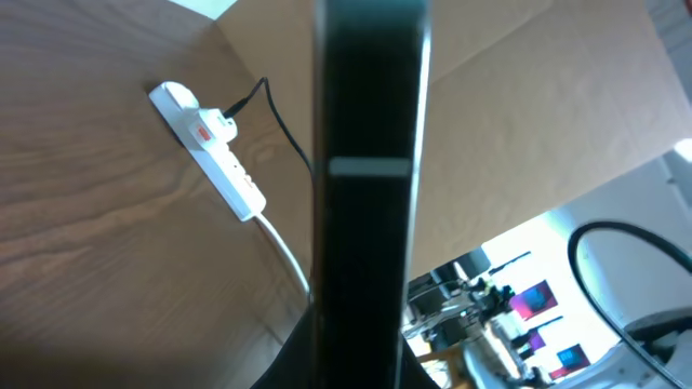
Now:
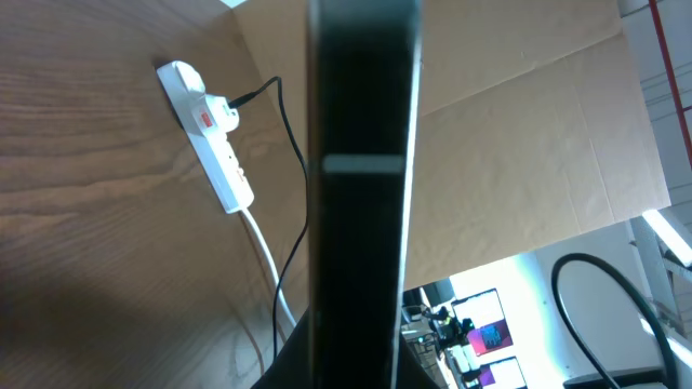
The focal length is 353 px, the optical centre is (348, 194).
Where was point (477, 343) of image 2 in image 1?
[521, 308]
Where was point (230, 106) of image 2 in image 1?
[225, 116]
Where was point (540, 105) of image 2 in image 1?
[542, 55]
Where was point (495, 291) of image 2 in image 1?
[530, 253]
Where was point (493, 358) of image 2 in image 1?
[540, 320]
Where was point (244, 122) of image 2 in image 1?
[246, 129]
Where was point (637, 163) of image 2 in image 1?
[658, 96]
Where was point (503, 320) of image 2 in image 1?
[544, 281]
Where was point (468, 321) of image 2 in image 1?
[508, 288]
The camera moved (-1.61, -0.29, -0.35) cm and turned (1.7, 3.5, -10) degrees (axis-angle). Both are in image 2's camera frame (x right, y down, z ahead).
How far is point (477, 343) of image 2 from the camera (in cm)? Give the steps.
In image 1: (521, 308)
Lens distortion: small
Corrected for the turn = (521, 308) rotated by (-1.7, -3.5, 10) degrees = (474, 343)
Disparity in x = 474 − 477 = -3 px, too small to triangulate
Depth by eye ≈ 254.3 cm
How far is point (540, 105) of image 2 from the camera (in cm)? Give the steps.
In image 1: (542, 55)
Lens distortion: small
Corrected for the turn = (542, 55) rotated by (-1.7, -3.5, 10) degrees = (532, 103)
Disparity in x = 532 − 540 = -8 px, too small to triangulate
Depth by eye ≈ 77.7 cm
